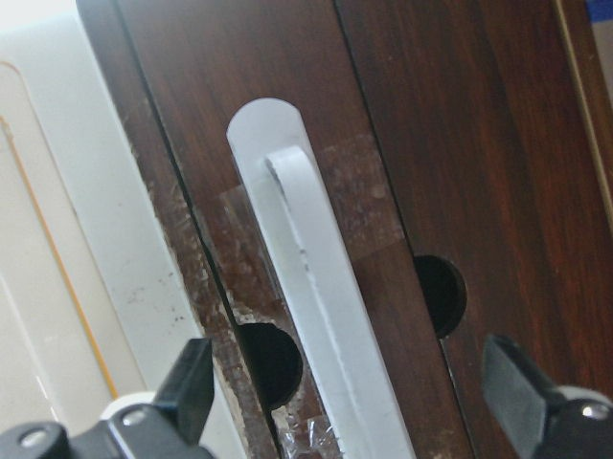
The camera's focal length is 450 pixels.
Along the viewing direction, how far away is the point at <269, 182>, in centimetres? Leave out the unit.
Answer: 17.0
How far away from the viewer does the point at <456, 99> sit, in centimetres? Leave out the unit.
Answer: 19.2
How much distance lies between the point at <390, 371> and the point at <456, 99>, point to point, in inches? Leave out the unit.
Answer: 4.7
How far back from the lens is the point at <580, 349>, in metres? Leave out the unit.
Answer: 0.212
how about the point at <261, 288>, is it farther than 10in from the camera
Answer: no
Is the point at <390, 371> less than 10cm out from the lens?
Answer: no
